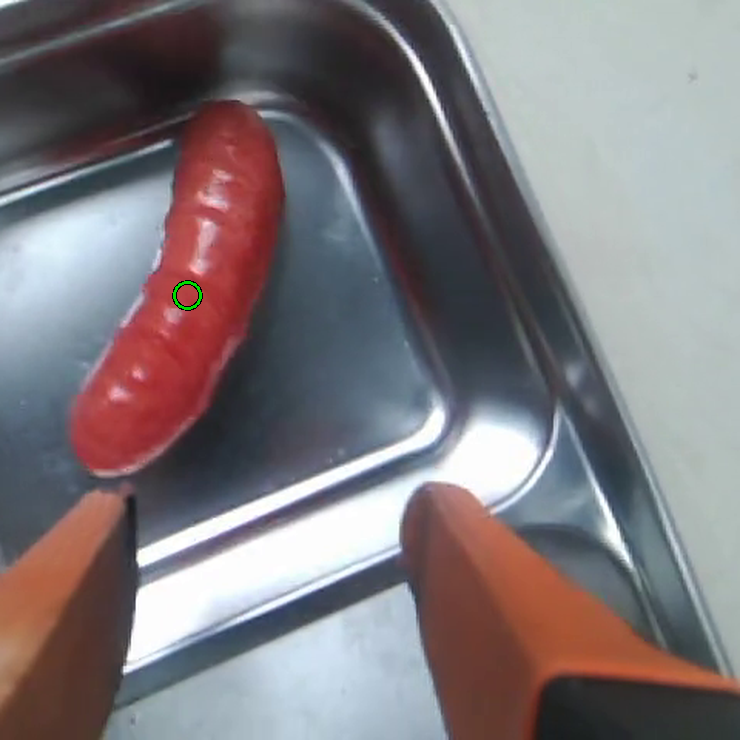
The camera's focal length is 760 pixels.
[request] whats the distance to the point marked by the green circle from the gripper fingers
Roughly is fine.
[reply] 7 cm
